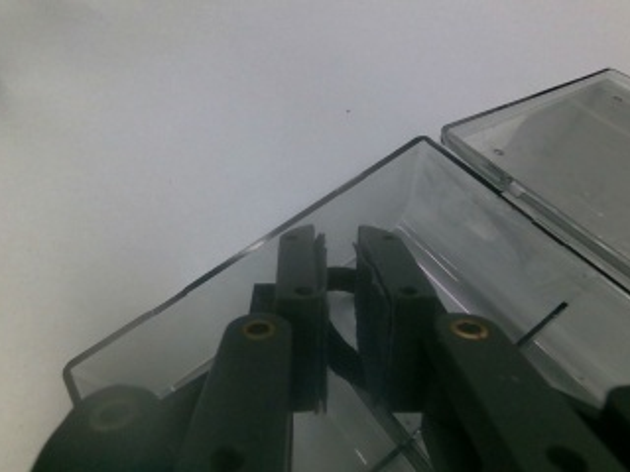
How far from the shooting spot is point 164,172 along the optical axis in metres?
0.198

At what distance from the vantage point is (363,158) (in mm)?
191

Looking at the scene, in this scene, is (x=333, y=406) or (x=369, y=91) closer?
(x=333, y=406)

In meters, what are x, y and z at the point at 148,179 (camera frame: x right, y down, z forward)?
(-0.078, -0.026, 0.196)

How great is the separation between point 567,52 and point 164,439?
0.247 m

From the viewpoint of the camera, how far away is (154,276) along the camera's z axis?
16.8 centimetres

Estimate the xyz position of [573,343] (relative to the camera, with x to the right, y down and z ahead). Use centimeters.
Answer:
(7.7, 3.2, 13.0)

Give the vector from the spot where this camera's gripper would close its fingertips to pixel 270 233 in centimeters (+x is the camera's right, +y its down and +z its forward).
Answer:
(-2.2, -0.8, 5.9)

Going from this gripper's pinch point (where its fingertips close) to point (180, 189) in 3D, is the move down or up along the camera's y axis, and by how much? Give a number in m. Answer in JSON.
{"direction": "up", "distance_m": 0.027}

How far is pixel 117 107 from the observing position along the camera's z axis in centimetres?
22.8

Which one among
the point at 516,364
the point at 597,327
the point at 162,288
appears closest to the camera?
the point at 516,364

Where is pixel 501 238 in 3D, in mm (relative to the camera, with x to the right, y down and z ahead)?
(56, 1, 132)

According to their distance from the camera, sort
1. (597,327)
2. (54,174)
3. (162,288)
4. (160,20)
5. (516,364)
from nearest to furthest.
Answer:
(516,364)
(597,327)
(162,288)
(54,174)
(160,20)

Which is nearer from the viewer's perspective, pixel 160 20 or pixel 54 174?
pixel 54 174

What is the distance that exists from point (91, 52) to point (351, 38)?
0.526 ft

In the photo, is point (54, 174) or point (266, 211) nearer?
point (266, 211)

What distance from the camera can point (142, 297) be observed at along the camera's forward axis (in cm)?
16.3

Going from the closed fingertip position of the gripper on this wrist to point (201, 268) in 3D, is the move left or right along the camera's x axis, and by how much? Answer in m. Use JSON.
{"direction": "left", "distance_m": 0.049}

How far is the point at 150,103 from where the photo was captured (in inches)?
8.91

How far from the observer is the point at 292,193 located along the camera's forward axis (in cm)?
18.4

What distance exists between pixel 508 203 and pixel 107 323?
0.473 ft

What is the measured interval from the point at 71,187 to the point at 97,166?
0.052 feet

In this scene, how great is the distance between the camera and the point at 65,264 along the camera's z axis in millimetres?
174

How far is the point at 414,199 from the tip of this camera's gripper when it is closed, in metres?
0.057

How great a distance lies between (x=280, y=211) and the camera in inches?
7.06

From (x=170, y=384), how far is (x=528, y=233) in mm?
117

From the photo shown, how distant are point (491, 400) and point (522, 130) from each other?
16.5cm
